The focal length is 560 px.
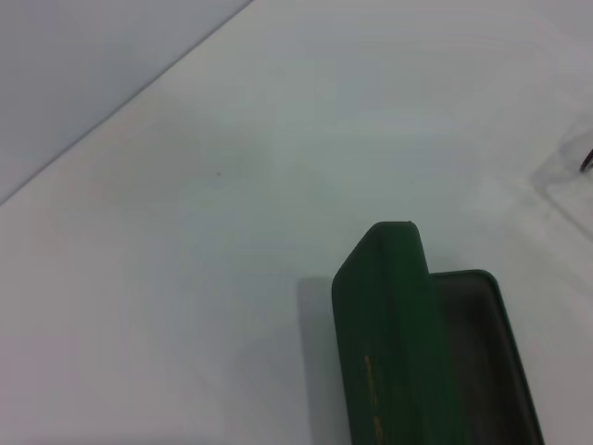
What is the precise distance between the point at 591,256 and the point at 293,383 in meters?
0.164

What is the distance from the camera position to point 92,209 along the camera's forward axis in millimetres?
306

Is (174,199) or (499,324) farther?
(174,199)

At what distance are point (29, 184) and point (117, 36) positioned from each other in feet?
0.310

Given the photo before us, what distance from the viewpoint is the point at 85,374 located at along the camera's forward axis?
0.871 ft

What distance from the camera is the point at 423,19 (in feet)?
1.206

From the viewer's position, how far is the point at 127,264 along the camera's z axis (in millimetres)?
291

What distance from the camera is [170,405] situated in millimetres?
258

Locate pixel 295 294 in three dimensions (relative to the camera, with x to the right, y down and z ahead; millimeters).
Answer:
(2, 35, 282)

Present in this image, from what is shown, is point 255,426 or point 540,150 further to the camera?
point 540,150

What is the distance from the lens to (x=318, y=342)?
270mm

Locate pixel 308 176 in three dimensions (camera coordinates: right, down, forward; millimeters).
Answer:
(10, -27, 314)

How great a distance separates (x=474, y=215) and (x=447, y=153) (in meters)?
0.041

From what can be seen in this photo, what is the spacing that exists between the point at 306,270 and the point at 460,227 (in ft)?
0.277

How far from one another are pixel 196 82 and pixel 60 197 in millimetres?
106

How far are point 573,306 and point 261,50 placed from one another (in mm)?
230

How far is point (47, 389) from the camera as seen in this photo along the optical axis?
263 millimetres

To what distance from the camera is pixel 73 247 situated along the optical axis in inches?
11.66

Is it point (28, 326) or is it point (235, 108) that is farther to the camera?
point (235, 108)

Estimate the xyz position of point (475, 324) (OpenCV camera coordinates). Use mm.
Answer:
(87, 47, 267)

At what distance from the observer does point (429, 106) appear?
0.335m
